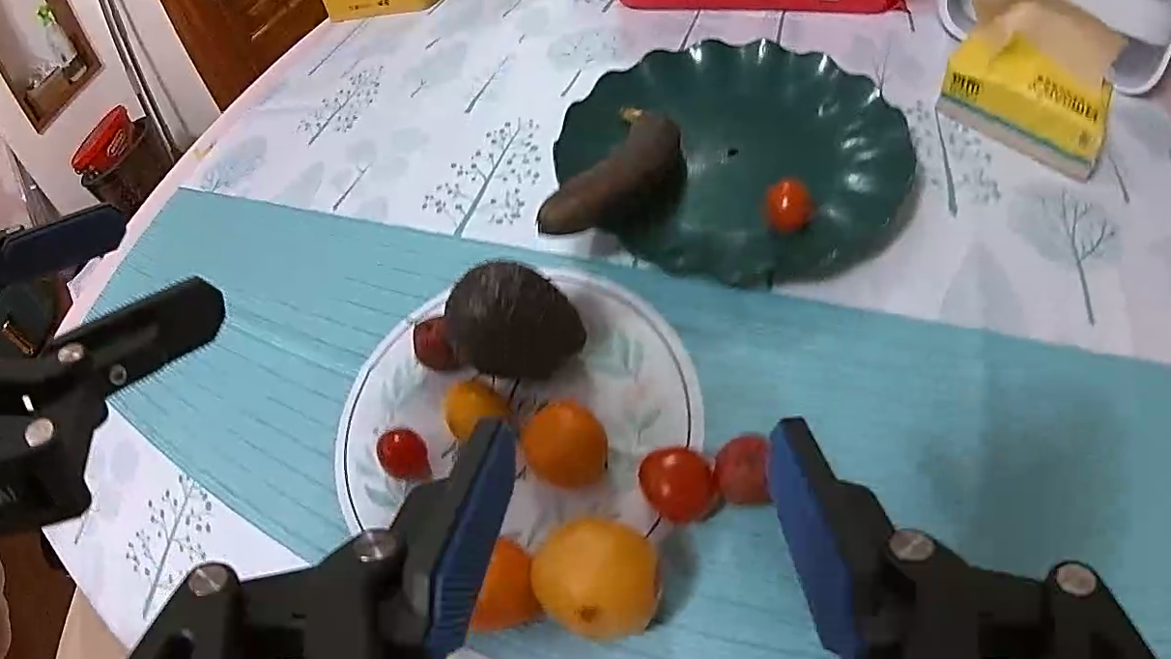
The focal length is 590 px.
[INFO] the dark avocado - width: 7.3 cm
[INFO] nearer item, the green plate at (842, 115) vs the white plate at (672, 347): the white plate
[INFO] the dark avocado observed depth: 28.0 cm
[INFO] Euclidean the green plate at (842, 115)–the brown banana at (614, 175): 18.6 cm
